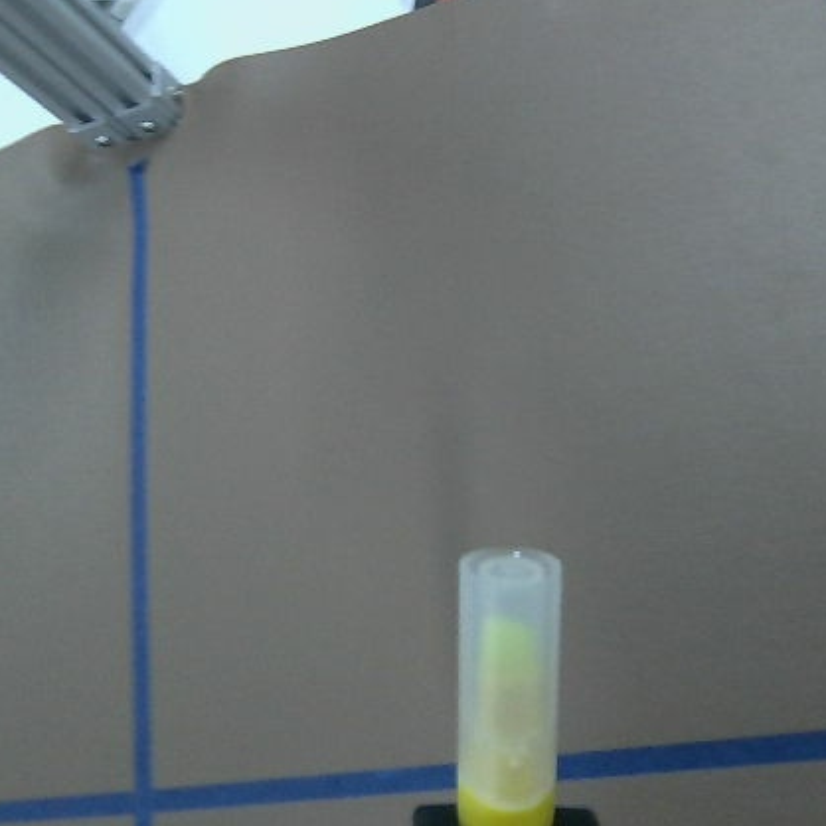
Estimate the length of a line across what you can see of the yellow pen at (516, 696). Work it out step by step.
True size ≈ 1.9 cm
Edge pixels: (460, 696), (556, 697)
Size in pixels = √((556 - 460)² + (697 - 696)²) = 96 px
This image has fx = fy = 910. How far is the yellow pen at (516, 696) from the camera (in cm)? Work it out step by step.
Distance from the camera = focal length · true size / size in pixels = 910 · 1.9 / 96 = 18.0 cm
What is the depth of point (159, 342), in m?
0.54
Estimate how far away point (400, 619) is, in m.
0.42
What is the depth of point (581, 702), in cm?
37.8
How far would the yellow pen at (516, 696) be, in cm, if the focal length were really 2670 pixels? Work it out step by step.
Distance from the camera = focal length · true size / size in pixels = 2670 · 1.9 / 96 = 52.8 cm
